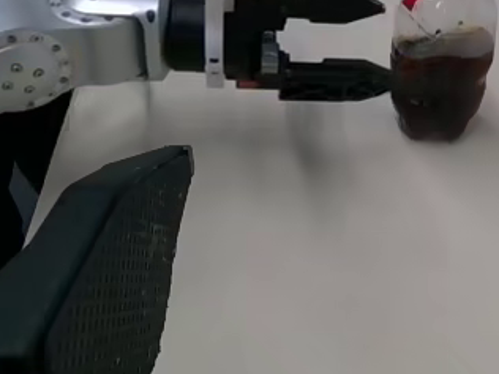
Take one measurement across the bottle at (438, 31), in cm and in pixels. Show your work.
Real size ≈ 6.3 cm
Edges: (395, 28), (494, 37)
Size in pixels = √((494 - 395)² + (37 - 28)²) = 99 px
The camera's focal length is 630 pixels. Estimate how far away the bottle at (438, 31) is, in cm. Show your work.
Depth = focal length · real size / size in pixels = 630 · 6.3 / 99 = 40.1 cm
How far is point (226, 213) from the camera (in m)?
0.40
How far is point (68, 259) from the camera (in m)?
0.06
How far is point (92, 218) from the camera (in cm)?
7.0
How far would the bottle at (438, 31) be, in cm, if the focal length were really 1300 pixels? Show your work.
Depth = focal length · real size / size in pixels = 1300 · 6.3 / 99 = 82.7 cm
